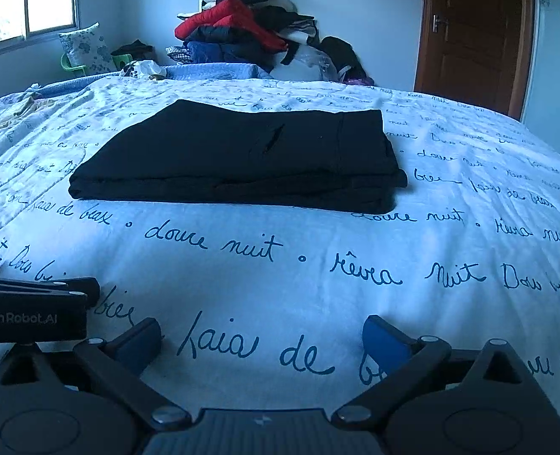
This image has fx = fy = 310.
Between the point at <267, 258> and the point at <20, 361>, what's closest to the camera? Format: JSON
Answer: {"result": "point at <20, 361>"}
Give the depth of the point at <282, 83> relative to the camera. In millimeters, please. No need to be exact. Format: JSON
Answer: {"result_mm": 629}
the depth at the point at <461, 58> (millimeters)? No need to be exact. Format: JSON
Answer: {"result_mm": 1780}
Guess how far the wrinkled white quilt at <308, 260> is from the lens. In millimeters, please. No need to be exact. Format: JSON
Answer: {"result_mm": 179}
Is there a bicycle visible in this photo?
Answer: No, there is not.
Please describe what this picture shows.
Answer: The picture shows a folded dark cloth item lying on a pale bedspread printed with cursive writing, with black gripper fingers in the foreground and a heap of clothing and a brown door in the background.
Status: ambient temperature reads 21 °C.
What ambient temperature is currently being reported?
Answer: The reported ambient temperature is 21 °C.
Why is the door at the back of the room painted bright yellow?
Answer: The door is not yellow; it is brown.
